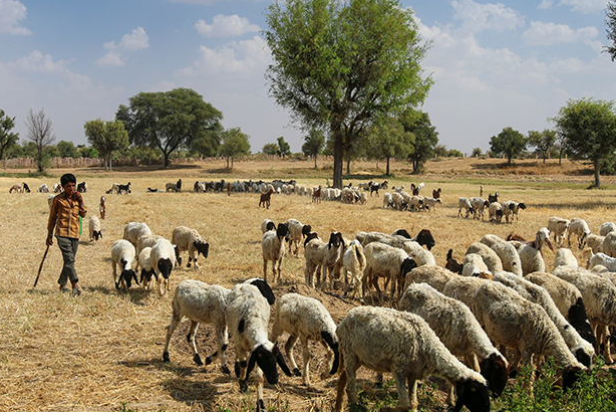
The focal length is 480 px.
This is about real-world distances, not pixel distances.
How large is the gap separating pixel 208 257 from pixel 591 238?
12.1 meters

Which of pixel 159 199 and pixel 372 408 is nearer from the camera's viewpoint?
pixel 372 408

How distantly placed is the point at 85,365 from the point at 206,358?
165 centimetres

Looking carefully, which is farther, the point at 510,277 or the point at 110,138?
the point at 110,138

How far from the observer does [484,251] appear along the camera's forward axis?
1127cm

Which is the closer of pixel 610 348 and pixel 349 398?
pixel 349 398

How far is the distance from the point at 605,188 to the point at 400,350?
54.7 meters

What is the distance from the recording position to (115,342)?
24.2 ft

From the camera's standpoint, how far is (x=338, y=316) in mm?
9161

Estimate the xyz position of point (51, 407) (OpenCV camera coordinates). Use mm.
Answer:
(-2853, 2238, 5201)

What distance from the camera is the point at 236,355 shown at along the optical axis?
6423 mm

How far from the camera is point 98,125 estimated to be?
248ft

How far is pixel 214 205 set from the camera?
29412mm

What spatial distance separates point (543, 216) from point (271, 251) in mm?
18165

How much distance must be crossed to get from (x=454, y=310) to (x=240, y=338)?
282cm

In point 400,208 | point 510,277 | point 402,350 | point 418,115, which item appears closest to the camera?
point 402,350

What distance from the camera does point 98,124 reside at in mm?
75605

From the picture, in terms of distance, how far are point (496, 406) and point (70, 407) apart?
4.87m

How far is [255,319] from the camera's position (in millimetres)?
6257

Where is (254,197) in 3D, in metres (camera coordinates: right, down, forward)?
(-4.11, -0.64, 36.81)

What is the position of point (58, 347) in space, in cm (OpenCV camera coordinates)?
(-370, 209, 698)

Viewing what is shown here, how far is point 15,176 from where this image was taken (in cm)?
5933

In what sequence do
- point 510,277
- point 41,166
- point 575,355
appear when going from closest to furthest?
1. point 575,355
2. point 510,277
3. point 41,166
